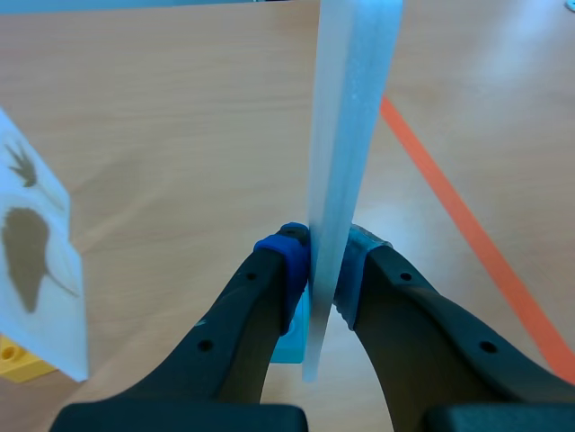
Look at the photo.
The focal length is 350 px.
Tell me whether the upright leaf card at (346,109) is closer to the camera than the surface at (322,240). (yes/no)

Yes.

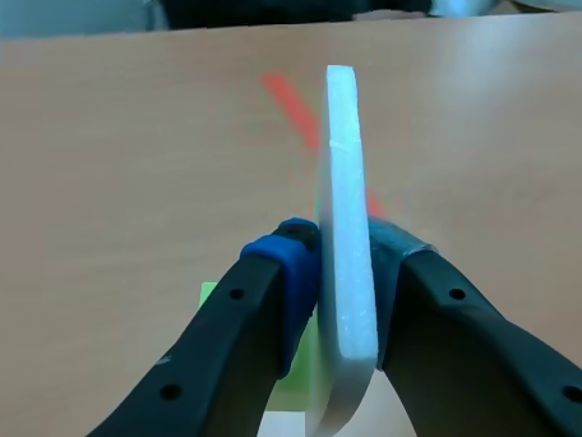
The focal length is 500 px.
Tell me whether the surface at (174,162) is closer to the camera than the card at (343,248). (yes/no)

No.

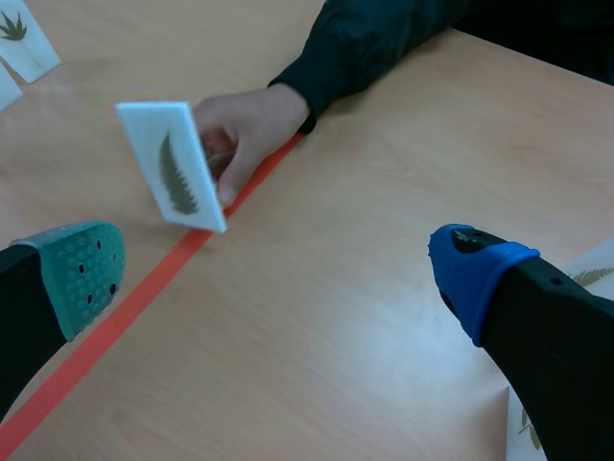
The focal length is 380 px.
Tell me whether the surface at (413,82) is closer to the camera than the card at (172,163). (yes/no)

No.

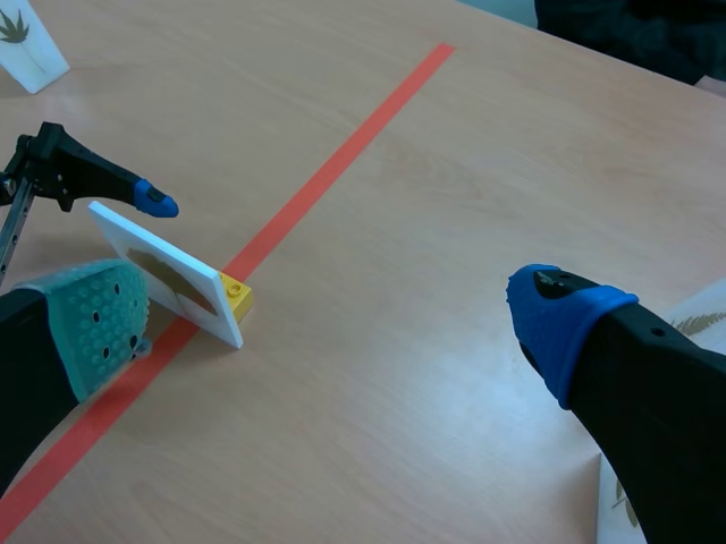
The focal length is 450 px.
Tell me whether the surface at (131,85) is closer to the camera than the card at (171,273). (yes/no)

No.

